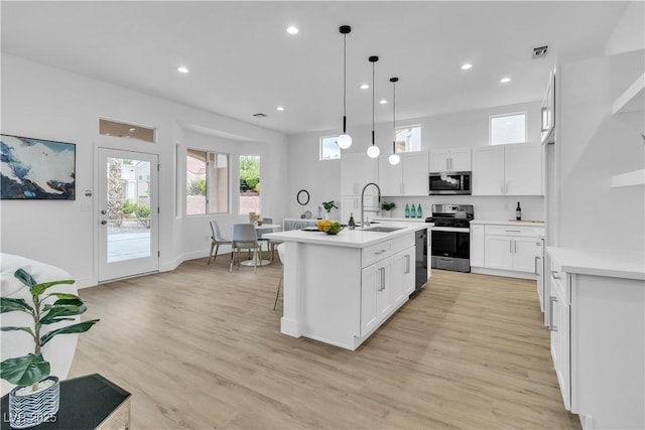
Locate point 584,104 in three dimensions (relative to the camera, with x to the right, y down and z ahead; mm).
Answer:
(1629, -690, 2016)

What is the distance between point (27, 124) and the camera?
12.8 feet

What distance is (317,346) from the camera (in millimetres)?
2691

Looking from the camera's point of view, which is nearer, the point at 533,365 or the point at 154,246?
the point at 533,365

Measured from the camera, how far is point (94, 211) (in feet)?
15.0

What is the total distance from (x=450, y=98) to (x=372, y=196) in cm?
234

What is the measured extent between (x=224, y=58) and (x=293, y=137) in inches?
180

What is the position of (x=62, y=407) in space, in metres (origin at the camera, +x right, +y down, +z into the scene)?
(-0.87, 0.65, 1.09)

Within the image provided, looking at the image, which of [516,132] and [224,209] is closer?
[516,132]

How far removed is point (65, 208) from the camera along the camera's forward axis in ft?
14.0

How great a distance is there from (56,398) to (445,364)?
2302mm

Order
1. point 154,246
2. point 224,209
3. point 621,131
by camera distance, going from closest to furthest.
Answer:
point 621,131
point 154,246
point 224,209

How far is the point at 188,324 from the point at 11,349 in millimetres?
1870

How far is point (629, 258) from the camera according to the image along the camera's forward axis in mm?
1736

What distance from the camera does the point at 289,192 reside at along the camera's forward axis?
28.0ft

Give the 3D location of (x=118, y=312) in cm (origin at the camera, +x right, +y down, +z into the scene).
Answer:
(-220, 105, 349)

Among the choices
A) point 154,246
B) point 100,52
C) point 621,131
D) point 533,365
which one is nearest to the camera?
point 621,131

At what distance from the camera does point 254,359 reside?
2.48m

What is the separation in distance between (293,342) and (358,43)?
121 inches

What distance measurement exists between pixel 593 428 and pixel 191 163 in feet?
23.4

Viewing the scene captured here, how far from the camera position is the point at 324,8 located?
9.32 ft

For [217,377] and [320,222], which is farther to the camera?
[320,222]

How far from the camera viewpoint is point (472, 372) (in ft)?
7.53
